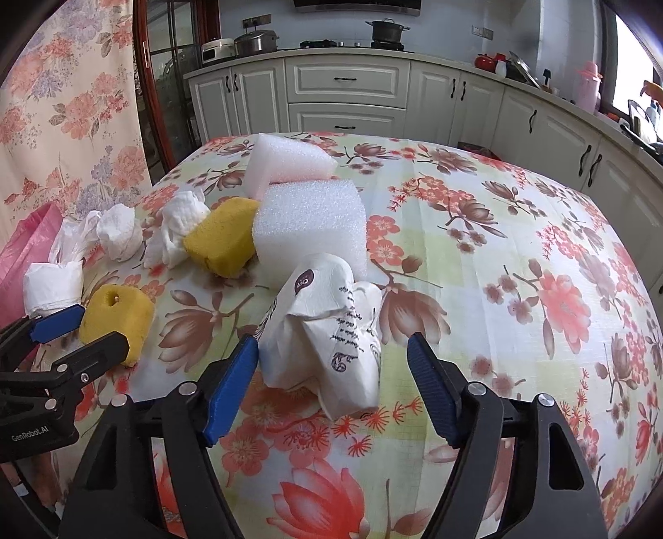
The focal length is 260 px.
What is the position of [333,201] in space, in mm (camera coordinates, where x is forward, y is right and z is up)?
(158, 0, 46)

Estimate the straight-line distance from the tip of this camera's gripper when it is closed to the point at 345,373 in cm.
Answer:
3.1

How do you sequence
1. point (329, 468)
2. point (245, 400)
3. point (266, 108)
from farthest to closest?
point (266, 108) > point (245, 400) > point (329, 468)

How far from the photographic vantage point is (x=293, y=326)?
0.107 m

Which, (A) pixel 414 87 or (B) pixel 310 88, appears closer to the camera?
(A) pixel 414 87

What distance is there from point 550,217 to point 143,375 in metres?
0.462

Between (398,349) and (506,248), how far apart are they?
0.512 ft

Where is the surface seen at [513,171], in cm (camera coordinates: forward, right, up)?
(32.6, 30.3, 17.2)

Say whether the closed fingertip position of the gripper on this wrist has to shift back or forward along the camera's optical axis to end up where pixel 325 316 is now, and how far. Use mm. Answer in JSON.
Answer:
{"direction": "back", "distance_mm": 23}

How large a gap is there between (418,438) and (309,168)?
0.821ft

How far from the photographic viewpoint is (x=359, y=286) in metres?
0.125

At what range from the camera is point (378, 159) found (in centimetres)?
31.2

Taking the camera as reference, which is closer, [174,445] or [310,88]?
[174,445]

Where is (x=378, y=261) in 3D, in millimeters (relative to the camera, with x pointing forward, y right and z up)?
(194, 35, 10)

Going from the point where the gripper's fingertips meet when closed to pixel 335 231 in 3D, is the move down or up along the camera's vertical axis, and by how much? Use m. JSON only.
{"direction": "up", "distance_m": 0.060}

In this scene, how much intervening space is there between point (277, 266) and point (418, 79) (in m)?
1.527

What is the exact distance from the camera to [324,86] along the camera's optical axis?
122.5 cm

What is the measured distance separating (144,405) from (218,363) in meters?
0.035

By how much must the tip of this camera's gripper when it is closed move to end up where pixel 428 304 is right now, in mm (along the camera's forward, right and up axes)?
(38, 65, 16)

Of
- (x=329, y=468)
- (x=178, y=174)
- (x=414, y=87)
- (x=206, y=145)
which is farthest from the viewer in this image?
(x=414, y=87)

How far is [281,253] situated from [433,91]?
1544mm

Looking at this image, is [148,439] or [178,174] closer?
[148,439]

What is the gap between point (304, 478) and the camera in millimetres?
100

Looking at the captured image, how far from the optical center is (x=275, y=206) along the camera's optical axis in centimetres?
15.6

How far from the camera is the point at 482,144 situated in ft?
4.152

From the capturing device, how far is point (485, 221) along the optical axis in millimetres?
230

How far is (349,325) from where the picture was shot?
106 mm
